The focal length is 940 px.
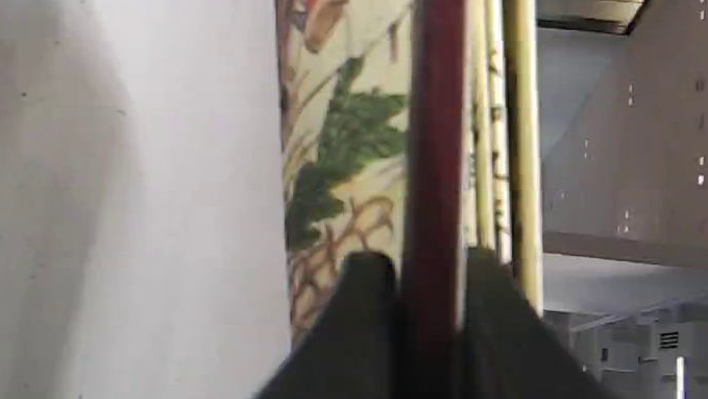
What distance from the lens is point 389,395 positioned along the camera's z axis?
8.6 cm

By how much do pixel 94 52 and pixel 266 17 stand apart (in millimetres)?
260

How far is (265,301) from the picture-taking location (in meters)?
0.618

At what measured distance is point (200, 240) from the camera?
1.281 ft

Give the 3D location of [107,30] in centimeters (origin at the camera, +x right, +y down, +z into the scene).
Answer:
(-6.3, -4.3, 24.2)

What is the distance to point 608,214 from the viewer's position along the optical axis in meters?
6.439

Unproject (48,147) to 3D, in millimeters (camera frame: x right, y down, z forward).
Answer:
(-68, -12, 214)

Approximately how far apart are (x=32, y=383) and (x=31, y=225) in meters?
0.039

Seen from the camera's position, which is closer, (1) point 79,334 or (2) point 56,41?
(2) point 56,41

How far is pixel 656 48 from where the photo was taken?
6.266 metres

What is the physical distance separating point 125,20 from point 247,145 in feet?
0.749

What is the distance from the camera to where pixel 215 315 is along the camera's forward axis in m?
0.444

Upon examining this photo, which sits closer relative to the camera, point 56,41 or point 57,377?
point 56,41

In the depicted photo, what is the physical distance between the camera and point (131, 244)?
291 mm

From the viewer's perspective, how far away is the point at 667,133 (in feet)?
20.047

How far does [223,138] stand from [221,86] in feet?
0.094

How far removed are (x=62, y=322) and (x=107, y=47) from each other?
0.069 m

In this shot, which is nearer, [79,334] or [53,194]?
[53,194]

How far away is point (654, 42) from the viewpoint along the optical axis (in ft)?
20.527

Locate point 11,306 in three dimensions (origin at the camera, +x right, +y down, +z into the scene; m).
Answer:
(-0.072, 0.022, 0.206)

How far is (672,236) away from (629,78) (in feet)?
3.848
